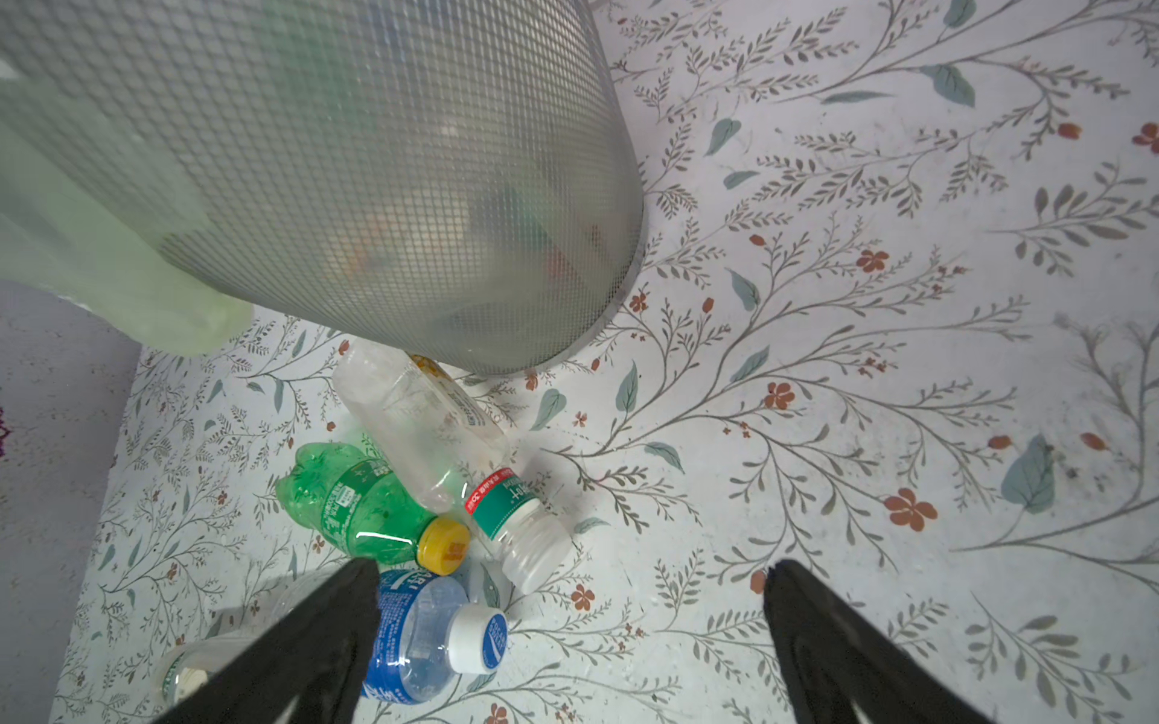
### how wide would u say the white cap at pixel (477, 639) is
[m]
0.033m

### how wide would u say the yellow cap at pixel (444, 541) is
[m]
0.030m

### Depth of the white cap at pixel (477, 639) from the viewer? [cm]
22.3cm

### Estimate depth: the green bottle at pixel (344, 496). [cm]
27.2cm

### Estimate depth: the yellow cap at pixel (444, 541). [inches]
10.0in

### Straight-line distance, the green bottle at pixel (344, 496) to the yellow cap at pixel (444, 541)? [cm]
7.8cm

